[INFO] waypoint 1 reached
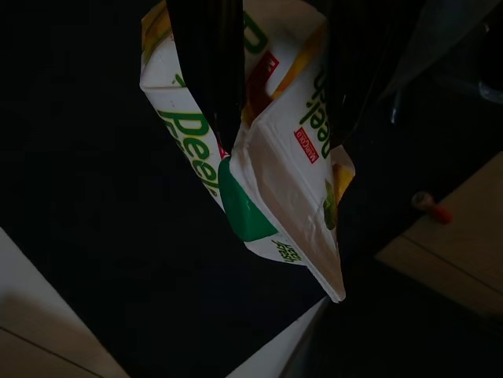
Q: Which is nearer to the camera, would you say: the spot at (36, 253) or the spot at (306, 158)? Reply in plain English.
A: Of the spot at (36, 253) and the spot at (306, 158), the camera is closer to the spot at (306, 158).
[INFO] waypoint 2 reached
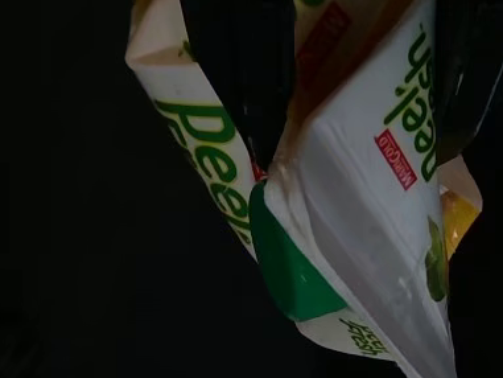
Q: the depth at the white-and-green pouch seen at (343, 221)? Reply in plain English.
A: In camera coordinates, the white-and-green pouch seen at (343, 221) has a depth of 7.9 centimetres.
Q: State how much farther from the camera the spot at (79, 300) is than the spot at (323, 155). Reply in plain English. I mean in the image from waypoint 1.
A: How much farther the spot at (79, 300) is than the spot at (323, 155) from the camera: 52.9 centimetres.
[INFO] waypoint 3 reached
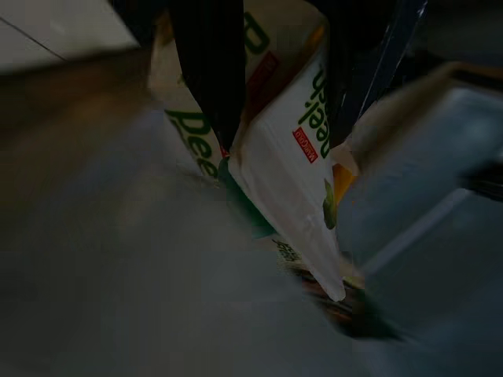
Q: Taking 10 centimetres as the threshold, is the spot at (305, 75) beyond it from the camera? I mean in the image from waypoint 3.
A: no
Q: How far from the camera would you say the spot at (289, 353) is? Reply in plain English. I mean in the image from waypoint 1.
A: The depth of the spot at (289, 353) is 68.3 centimetres.
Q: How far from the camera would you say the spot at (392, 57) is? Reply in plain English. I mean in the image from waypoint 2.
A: The range from the camera to the spot at (392, 57) is 7.9 centimetres.
